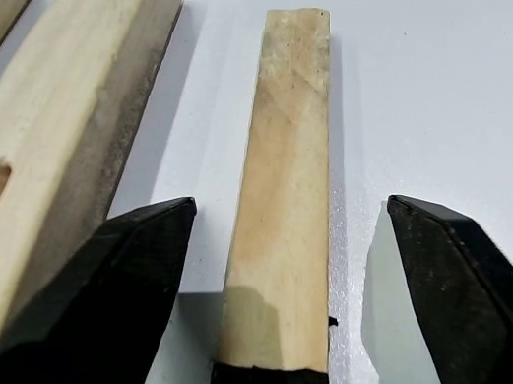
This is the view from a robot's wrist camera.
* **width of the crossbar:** 2.6cm.
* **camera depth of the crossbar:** 9.0cm.
